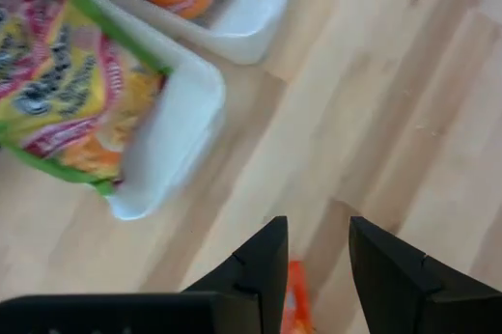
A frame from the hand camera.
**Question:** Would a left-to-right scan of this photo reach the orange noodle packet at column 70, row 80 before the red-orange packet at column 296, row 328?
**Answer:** yes

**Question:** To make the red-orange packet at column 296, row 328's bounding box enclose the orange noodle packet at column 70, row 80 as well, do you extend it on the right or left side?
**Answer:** left

